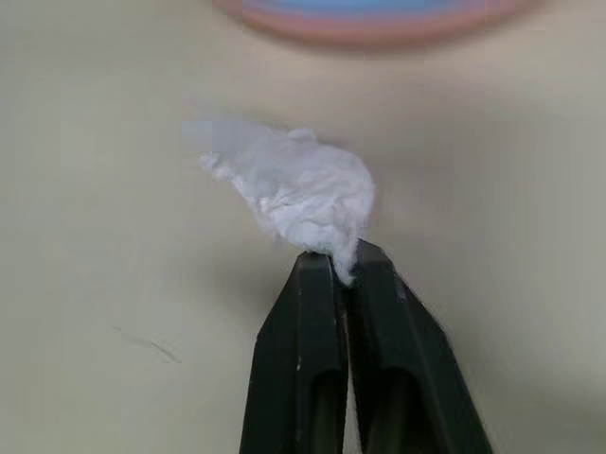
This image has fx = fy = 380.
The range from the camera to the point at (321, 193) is 92 millimetres.
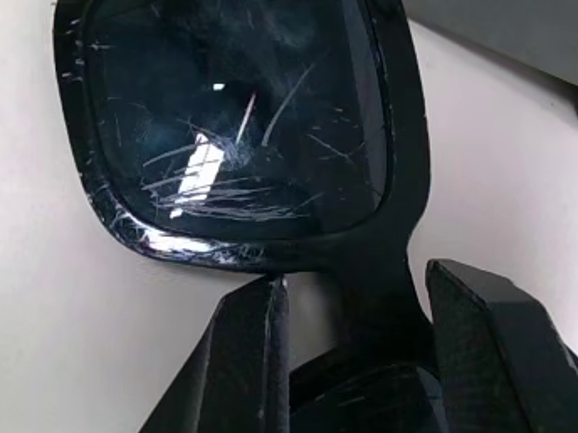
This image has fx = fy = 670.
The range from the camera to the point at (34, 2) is 105 millimetres.
